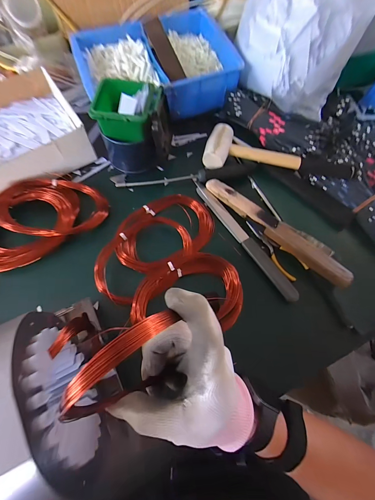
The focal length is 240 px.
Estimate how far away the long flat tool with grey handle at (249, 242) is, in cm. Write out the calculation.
Opposite edges: (197, 182), (296, 301)
Physical size: about 26.2 cm
Size in the image = sqrt((296 - 197)^2 + (301 - 182)^2) = 155 px
Depth = focal length * physical size / size in the image = 240 * 26.2 / 155 = 40.6 cm
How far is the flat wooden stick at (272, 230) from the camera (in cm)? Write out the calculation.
Opposite edges: (206, 182), (353, 281)
Physical size: about 29.6 cm
Size in the image = sqrt((353 - 206)^2 + (281 - 182)^2) = 177 px
Depth = focal length * physical size / size in the image = 240 * 29.6 / 177 = 40.1 cm
